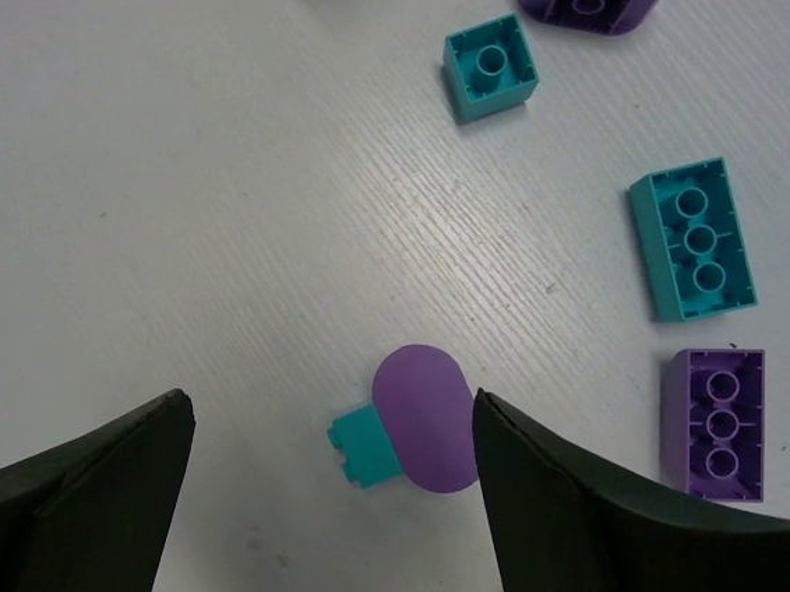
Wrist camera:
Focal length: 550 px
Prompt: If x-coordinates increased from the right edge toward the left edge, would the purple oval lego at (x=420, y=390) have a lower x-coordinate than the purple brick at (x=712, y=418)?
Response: No

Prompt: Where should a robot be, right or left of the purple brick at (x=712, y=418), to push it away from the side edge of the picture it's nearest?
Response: Right

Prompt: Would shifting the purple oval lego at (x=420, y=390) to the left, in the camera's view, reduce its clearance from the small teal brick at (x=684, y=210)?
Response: No

